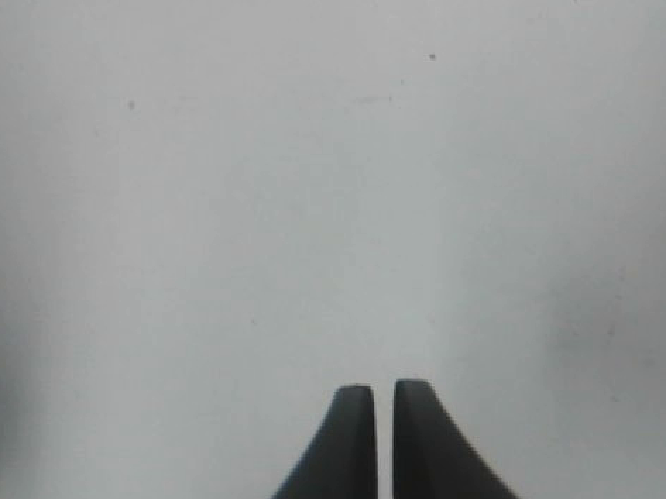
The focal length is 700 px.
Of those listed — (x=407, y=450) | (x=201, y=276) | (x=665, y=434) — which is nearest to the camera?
(x=407, y=450)

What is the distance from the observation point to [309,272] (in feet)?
0.819

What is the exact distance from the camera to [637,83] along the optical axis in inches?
8.87

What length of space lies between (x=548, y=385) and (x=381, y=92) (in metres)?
0.115

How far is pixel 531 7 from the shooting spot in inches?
9.28

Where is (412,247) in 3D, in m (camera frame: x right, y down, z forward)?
(0.027, -0.001, 0.241)

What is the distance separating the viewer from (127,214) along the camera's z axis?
0.885 ft

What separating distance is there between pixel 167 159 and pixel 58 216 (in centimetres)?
5.0

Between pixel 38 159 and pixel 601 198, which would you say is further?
pixel 38 159

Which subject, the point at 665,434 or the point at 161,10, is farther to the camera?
the point at 161,10

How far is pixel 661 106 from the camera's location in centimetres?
22.3

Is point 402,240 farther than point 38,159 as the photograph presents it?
No

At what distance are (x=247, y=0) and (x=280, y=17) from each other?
14 millimetres

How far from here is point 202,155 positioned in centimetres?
26.3

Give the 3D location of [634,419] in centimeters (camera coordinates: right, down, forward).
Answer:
(9.5, 5.4, 22.0)

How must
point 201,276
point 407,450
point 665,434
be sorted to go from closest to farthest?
point 407,450, point 665,434, point 201,276

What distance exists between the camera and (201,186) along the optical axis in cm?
26.3

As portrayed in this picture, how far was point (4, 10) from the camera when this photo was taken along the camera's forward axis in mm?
291

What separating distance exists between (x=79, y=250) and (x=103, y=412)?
62 mm

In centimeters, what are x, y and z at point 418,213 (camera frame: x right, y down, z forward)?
(2.9, -1.2, 24.1)

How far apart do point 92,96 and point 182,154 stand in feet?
0.147

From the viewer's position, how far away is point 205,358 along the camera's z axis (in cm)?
25.8

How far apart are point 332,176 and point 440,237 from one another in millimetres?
44
